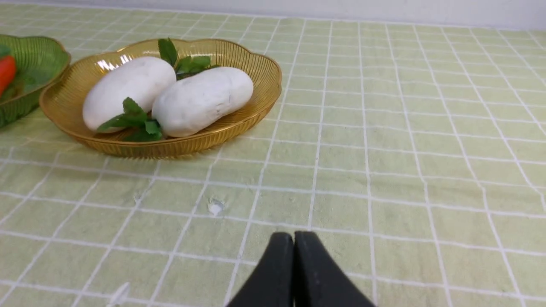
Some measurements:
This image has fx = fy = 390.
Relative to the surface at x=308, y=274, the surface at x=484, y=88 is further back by 410 mm.
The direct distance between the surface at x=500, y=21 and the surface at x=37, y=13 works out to 849 mm.
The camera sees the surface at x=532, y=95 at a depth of 483 mm.
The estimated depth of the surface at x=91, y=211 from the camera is 317 mm.
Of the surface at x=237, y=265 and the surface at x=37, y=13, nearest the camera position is the surface at x=237, y=265.
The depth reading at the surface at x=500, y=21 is 684 mm.
